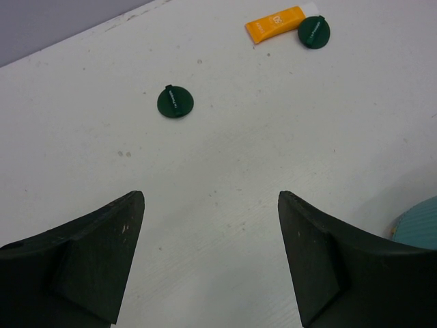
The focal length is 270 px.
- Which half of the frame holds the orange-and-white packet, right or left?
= right
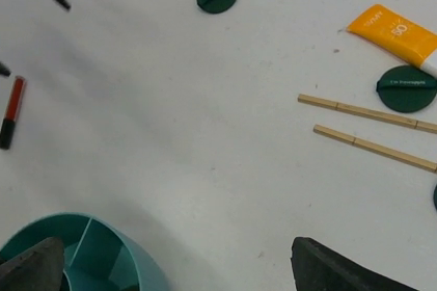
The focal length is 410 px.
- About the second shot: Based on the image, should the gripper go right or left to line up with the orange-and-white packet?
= right
